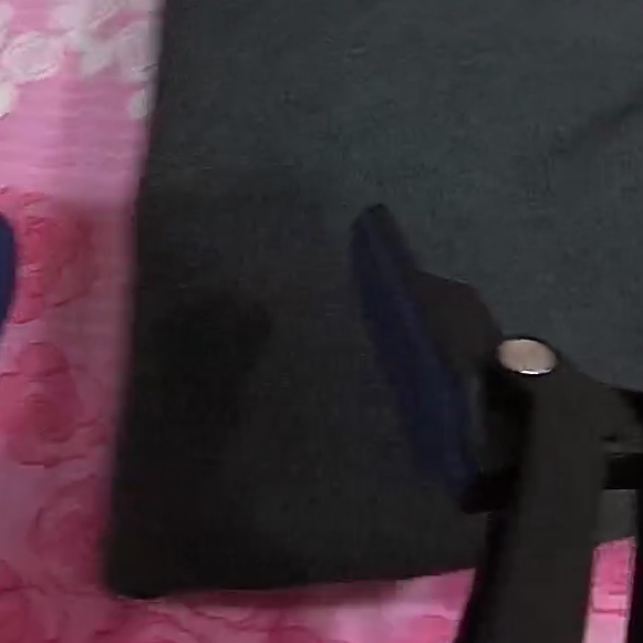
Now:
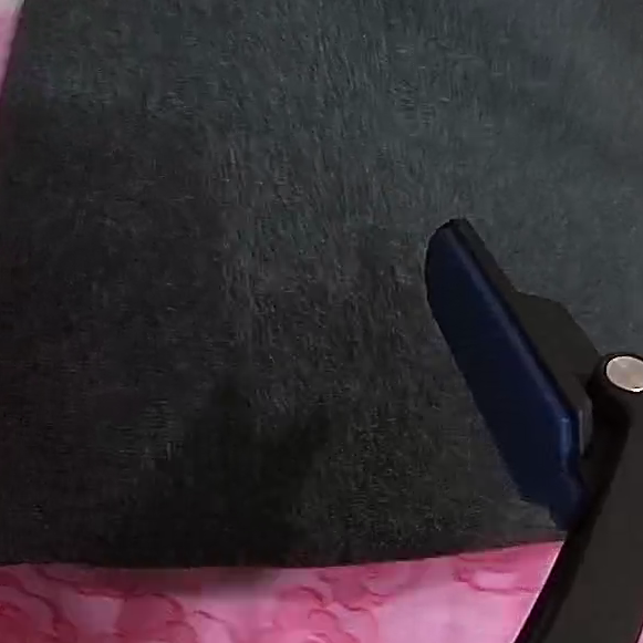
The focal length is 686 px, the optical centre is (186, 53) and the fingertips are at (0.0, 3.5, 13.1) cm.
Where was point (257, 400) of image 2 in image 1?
[370, 434]
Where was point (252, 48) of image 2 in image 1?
[338, 129]
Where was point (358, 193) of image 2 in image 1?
[440, 248]
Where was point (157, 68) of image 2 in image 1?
[254, 156]
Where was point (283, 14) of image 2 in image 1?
[364, 94]
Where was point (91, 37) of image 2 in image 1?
[194, 134]
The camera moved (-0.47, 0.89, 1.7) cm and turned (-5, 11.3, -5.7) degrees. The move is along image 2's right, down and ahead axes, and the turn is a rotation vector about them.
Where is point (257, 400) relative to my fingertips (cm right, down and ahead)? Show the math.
Same point in image 1: (370, 434)
Lens distortion: too large to triangulate
Depth ≈ 11.7 cm
Right of the camera ≈ 1.3 cm
Down from the camera ≈ 6.5 cm
Offset = (right, down, depth) - fingertips = (1.3, 6.5, 11.7) - (0.0, 3.5, 13.1) = (1.3, 3.0, -1.4) cm
Would the fingertips close on that exact spot? no
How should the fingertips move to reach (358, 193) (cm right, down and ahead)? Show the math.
Same point in image 1: (440, 248)
Lens distortion: too large to triangulate
Depth ≈ 14.3 cm
Right of the camera = (x - centre x) · depth / focal length = (358 - 186) · 14.3 / 686 = 3.6 cm
Down from the camera = (y - centre y) · depth / focal length = (193 - 53) · 14.3 / 686 = 2.9 cm
Offset = (right, down, depth) - fingertips = (3.6, 2.9, 14.3) - (0.0, 3.5, 13.1) = (3.6, -0.6, 1.2) cm
Would the fingertips close on that exact spot? maybe
